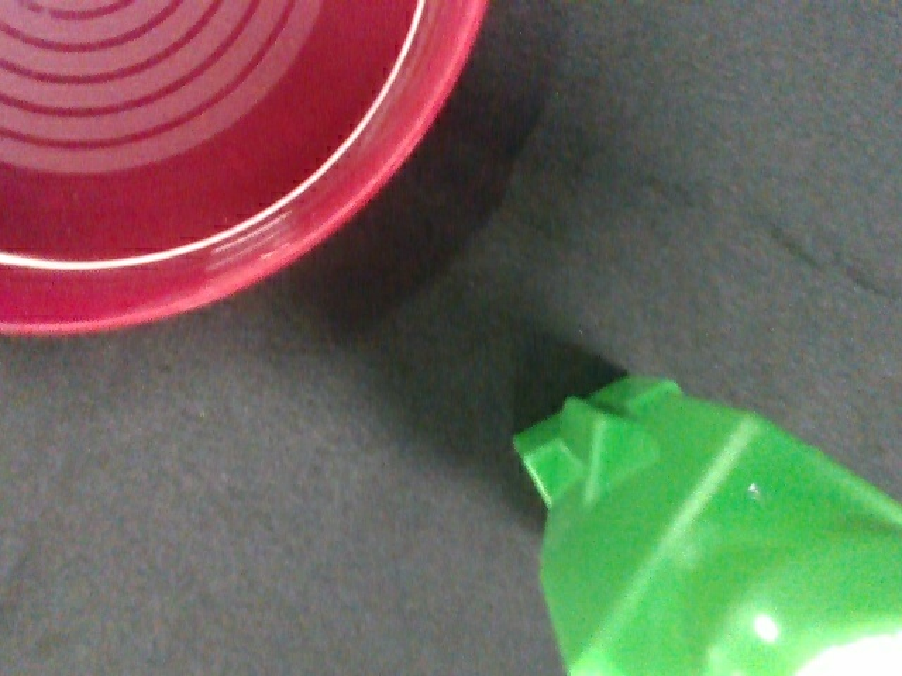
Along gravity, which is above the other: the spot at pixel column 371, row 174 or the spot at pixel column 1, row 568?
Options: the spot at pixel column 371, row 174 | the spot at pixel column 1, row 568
the spot at pixel column 371, row 174

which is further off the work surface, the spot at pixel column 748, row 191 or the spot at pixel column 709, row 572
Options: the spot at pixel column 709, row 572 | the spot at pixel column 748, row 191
the spot at pixel column 709, row 572

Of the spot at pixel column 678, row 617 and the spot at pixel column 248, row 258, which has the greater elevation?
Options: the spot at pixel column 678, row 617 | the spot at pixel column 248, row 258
the spot at pixel column 678, row 617

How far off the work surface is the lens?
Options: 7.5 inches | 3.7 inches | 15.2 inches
7.5 inches

